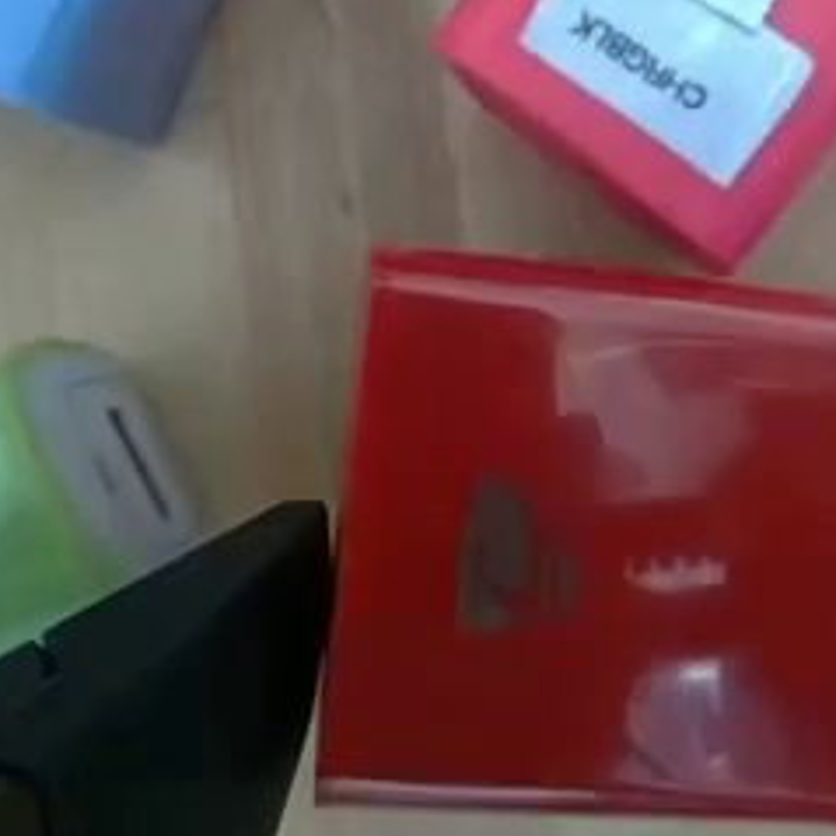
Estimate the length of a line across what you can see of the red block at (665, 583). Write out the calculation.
Real size ~ 4.1 cm
Endpoints: (640, 813), (698, 281)
Size in the image = sqrt((698 - 640)**2 + (813 - 281)**2) = 535 px
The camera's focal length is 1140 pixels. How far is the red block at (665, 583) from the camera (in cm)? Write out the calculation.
Distance from the camera = focal length * real size / size in the image = 1140 * 4.1 / 535 = 8.7 cm
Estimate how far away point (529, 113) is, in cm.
8.1
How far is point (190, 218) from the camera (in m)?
0.116
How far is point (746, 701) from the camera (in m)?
0.087
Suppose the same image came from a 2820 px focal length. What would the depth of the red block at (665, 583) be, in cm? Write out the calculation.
Distance from the camera = focal length * real size / size in the image = 2820 * 4.1 / 535 = 21.6 cm
